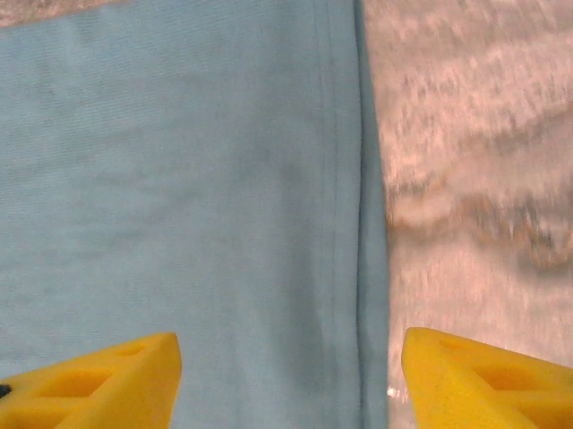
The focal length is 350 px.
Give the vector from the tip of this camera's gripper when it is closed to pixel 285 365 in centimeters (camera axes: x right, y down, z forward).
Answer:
(-0.2, 4.0, 8.1)

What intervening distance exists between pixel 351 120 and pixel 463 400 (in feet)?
0.400

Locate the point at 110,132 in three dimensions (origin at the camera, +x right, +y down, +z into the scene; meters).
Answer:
(-0.093, -0.043, 0.183)

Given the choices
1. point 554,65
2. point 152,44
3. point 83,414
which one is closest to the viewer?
point 83,414

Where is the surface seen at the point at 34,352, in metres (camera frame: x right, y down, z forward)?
(-0.150, 0.082, 0.205)

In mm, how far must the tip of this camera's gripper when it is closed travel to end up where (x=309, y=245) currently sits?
77

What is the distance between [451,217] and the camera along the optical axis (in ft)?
0.502

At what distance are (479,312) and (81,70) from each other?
23.0 cm

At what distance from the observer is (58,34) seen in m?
0.184

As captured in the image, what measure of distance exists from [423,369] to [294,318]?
0.316 ft

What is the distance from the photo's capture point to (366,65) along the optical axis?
0.155 m

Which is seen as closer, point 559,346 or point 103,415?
point 103,415

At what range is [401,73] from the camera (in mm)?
152

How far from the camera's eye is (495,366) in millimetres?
71

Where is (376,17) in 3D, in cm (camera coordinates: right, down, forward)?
(3.9, -8.7, 15.2)

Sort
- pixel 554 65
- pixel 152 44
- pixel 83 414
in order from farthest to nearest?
pixel 152 44 → pixel 554 65 → pixel 83 414

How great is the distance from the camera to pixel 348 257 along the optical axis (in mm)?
163

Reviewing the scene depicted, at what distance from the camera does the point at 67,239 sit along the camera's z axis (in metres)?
0.194

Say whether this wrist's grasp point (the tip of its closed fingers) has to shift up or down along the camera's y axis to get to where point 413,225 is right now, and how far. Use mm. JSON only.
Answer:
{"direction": "up", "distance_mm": 31}

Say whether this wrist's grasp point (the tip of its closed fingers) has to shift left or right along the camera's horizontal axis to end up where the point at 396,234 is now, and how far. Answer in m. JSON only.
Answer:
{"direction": "right", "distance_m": 0.048}

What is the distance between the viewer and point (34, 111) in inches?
7.52

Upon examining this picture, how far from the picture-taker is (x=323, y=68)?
158 millimetres

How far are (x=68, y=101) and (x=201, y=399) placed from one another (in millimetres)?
175

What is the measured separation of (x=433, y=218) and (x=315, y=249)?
0.180ft

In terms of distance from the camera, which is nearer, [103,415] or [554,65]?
[103,415]

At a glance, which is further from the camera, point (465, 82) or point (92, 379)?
point (465, 82)
